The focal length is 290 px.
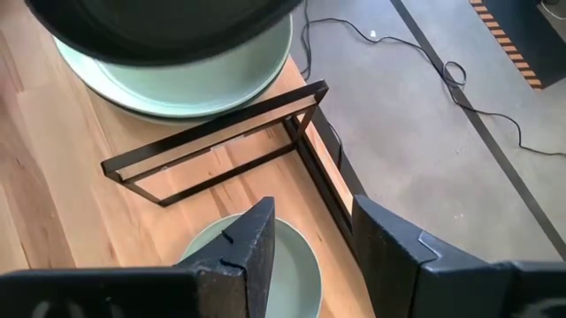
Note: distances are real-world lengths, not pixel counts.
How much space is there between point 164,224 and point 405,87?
1.555 metres

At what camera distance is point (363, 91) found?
154.3 cm

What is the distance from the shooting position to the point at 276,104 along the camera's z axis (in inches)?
10.13

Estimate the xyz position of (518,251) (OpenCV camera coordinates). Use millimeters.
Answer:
(1170, 467, 1444)

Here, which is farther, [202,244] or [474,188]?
[474,188]

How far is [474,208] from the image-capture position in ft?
4.805

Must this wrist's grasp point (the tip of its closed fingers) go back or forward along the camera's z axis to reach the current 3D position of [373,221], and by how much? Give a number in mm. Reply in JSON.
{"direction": "back", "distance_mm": 25}

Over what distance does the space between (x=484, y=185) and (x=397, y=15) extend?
1121 millimetres

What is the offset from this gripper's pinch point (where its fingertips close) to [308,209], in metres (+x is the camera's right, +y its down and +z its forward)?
(0.019, 0.055, 0.311)

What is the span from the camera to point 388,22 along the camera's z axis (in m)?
1.727

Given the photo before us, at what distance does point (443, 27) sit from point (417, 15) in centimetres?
18.3

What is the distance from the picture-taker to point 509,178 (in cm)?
156.1

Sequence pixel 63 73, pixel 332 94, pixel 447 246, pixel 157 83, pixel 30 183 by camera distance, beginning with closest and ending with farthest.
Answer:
pixel 447 246 → pixel 157 83 → pixel 30 183 → pixel 63 73 → pixel 332 94

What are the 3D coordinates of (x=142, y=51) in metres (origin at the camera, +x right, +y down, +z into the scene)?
(-0.070, -0.052, 0.136)

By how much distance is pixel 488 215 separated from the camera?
4.819 feet

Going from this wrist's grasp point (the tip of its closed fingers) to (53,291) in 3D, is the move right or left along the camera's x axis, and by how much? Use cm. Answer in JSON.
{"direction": "left", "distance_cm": 3.9}

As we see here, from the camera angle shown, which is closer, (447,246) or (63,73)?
(447,246)

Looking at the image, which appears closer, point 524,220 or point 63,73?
point 63,73

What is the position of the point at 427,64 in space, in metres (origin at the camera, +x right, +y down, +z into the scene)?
(0.823, -0.559, 1.686)

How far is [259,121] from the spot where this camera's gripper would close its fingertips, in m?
0.178

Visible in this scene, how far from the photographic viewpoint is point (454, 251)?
0.066 m

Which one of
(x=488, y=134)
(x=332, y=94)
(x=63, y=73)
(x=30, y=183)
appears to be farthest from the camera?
(x=488, y=134)

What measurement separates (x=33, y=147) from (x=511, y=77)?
229.9cm

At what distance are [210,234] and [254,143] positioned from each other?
144mm

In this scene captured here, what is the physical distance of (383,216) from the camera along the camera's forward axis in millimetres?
85

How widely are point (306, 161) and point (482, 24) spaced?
2112 millimetres

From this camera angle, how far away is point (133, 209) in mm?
375
